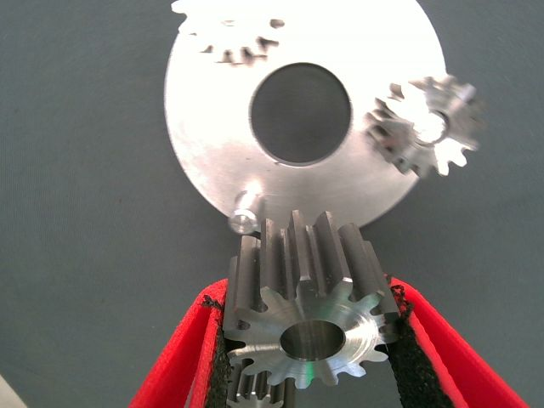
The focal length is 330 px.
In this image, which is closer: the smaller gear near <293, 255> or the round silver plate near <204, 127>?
The smaller gear is closer to the camera.
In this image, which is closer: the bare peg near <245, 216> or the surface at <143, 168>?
The bare peg near <245, 216> is closer to the camera.
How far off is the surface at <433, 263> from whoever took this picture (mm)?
Estimated at 195 millimeters.
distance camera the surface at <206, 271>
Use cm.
The surface at <206, 271> sits about 21.1 centimeters away.
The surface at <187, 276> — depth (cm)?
Looks like 21.3 centimeters.
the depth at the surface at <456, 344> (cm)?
About 6.6 centimeters from the camera.
